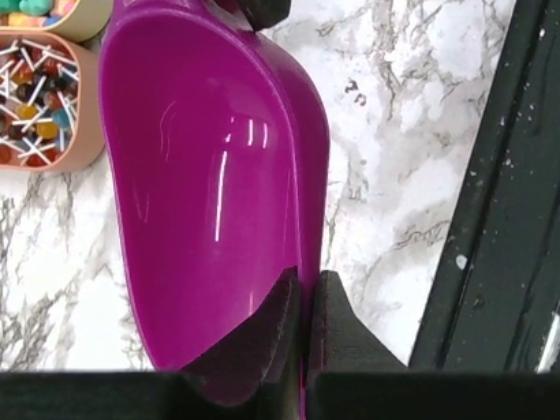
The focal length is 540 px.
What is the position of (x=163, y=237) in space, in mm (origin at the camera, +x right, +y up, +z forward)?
(-34, -8, 161)

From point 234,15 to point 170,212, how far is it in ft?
0.200

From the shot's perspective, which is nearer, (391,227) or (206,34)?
(206,34)

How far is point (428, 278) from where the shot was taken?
1.198ft

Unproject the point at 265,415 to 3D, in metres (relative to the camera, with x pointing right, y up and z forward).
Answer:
(-0.002, -0.024, 0.063)

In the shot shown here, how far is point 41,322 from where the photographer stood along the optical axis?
467 millimetres

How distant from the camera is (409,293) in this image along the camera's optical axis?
370 mm

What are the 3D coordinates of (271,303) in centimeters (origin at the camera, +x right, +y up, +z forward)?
(-0.2, -2.0, 11.6)

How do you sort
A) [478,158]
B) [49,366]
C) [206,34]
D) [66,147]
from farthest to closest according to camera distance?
[49,366] → [66,147] → [478,158] → [206,34]

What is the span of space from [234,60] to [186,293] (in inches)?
2.81

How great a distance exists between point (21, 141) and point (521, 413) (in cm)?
47.2

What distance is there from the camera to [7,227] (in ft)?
1.561

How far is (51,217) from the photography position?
46.2cm

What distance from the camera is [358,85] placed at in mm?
379

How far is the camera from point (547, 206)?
0.339 meters

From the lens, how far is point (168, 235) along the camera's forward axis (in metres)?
0.162

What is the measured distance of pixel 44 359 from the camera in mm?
467

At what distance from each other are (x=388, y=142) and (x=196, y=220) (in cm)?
23.7

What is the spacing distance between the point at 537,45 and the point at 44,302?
43.0 cm

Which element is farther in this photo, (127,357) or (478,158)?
(127,357)

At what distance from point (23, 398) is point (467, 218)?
35.4 cm

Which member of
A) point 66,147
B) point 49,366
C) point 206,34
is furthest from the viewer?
point 49,366
